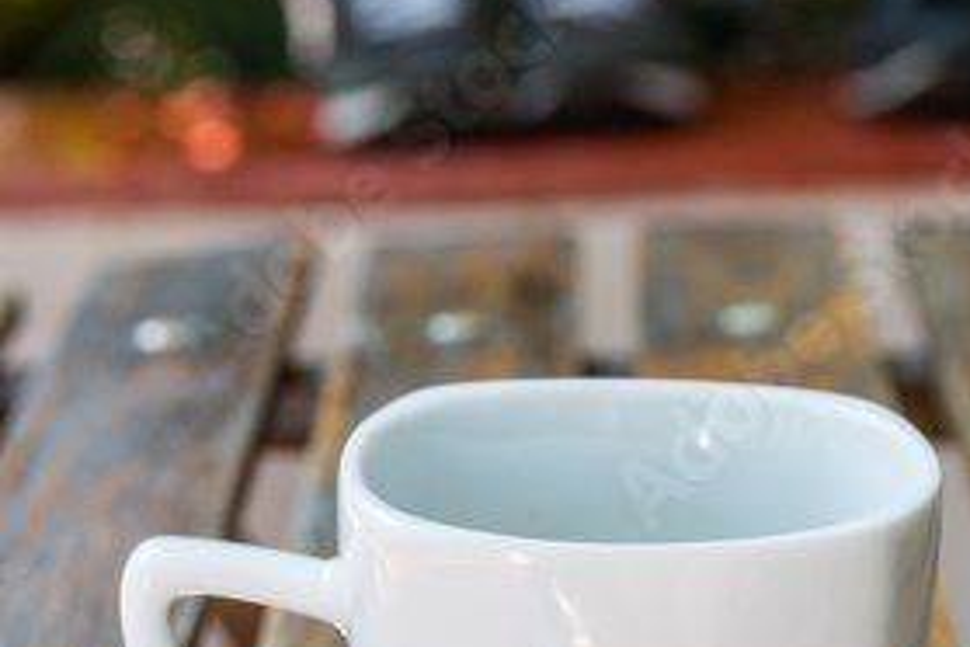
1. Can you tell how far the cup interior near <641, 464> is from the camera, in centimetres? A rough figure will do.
45 centimetres
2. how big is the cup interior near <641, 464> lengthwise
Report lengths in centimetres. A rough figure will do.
9 centimetres
